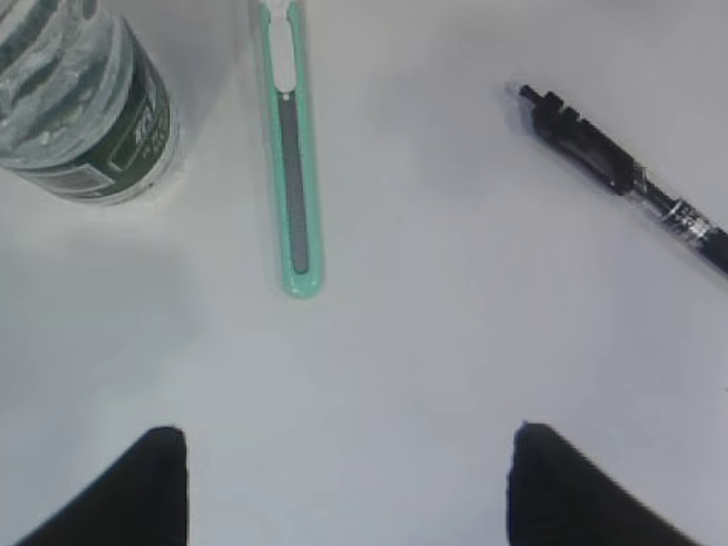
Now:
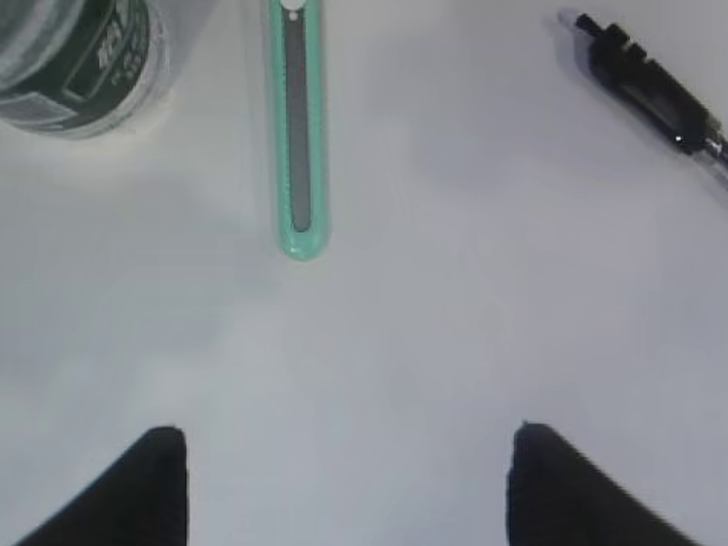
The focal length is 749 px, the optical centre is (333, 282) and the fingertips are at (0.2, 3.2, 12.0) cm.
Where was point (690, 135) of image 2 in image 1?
[621, 180]
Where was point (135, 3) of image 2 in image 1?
[160, 92]
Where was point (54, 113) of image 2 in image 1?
[97, 182]
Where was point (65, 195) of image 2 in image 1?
[95, 254]
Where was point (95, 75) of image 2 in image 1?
[131, 150]
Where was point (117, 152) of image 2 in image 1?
[141, 215]
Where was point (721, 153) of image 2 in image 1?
[647, 193]
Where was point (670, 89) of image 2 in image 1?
[601, 143]
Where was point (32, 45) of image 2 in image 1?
[92, 124]
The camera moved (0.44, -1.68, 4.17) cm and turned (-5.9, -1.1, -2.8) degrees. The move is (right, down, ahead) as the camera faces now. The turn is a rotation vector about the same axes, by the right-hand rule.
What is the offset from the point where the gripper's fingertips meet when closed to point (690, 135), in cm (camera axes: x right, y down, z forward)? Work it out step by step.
Match in image 1: (621, 180)
Lens distortion: small
Without the rotation = (621, 180) rotated by (5.9, 1.1, 2.8) degrees = (650, 114)
Disparity in x = 650 - 690 = -40 px
Pixels from centre = 650 - 333 = 317 px
Depth = (focal length · move right - pixels from centre · move ahead) / disparity = (749 · 0.44 - 317 · 4.17) / (-40) = (329.56 - 1321.89) / (-40) = -992.33 / (-40) = 24.8 cm
Right of the camera = (x - centre x) · depth / focal length = (690 - 333) · 24.8 / 749 = 11.8 cm
Down from the camera = (y - centre y) · depth / focal length = (135 - 282) · 24.8 / 749 = -4.9 cm
From the fingertips = (right, down, depth) - fingertips = (11.8, -4.9, 24.8) - (0.2, 3.2, 12.0) = (11.6, -8.1, 12.8) cm
Between the fingers? no
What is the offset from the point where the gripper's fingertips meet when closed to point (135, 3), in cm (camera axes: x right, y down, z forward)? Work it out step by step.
Match in image 1: (160, 92)
Lens distortion: small
Without the rotation = (160, 92) rotated by (5.9, 1.1, 2.8) degrees = (181, 0)
Disparity in x = 181 - 135 = 46 px
Pixels from centre = 181 - 333 = -152 px
Depth = (focal length · move right - pixels from centre · move ahead) / disparity = (749 · 0.44 - (-152) · 4.17) / 46 = (329.56 - (-633.84)) / 46 = 963.4 / 46 = 20.9 cm
Right of the camera = (x - centre x) · depth / focal length = (135 - 333) · 20.9 / 749 = -5.5 cm
Down from the camera = (y - centre y) · depth / focal length = (3 - 282) · 20.9 / 749 = -7.8 cm
From the fingertips = (right, down, depth) - fingertips = (-5.5, -7.8, 20.9) - (0.2, 3.2, 12.0) = (-5.7, -11.0, 8.9) cm
Between the fingers? no
